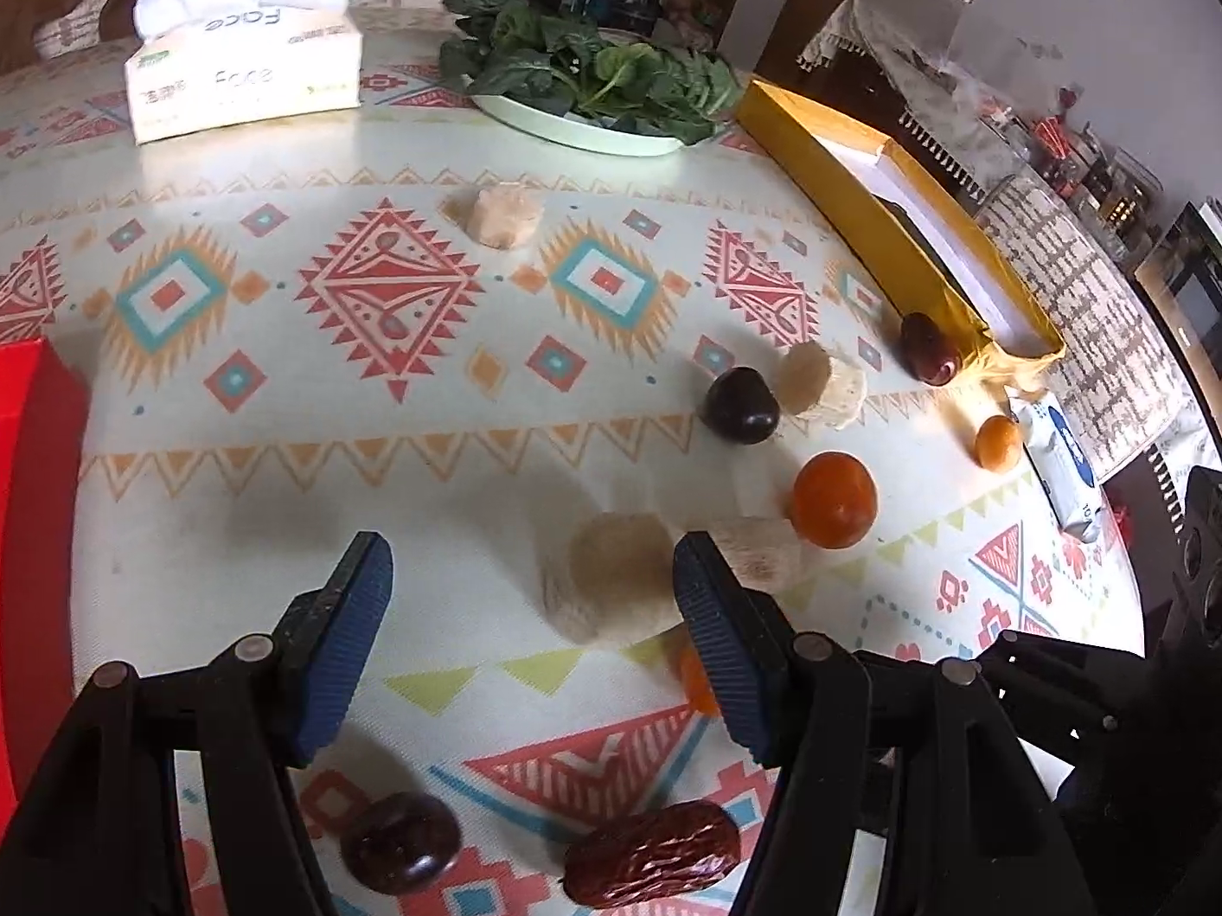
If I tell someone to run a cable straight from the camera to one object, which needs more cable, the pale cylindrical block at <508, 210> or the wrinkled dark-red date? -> The pale cylindrical block
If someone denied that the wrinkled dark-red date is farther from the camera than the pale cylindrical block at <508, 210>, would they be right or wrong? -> Right
